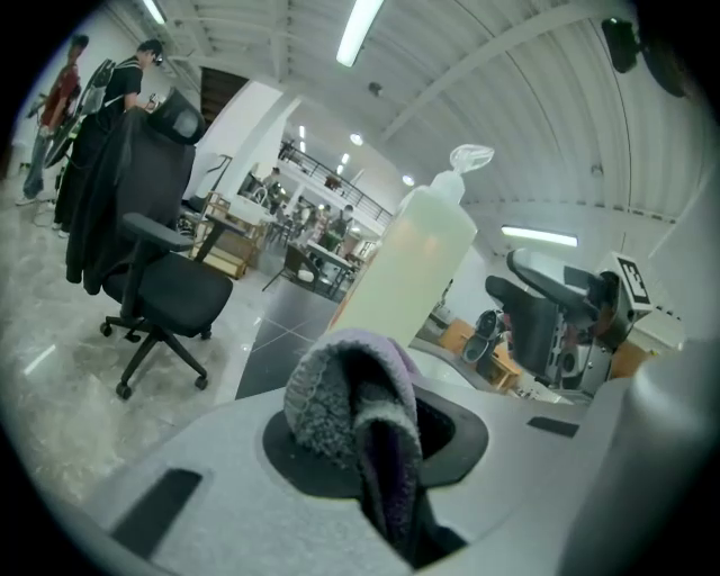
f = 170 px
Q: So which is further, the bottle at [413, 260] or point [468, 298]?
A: Point [468, 298], by depth.
